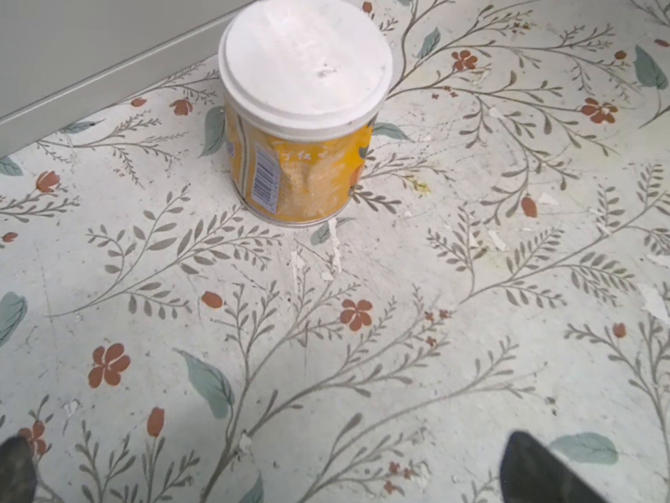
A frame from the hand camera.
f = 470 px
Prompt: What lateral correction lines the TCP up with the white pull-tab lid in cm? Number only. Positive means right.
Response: 1.6

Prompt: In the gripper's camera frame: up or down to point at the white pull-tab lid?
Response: up

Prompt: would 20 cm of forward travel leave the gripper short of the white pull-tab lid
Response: no

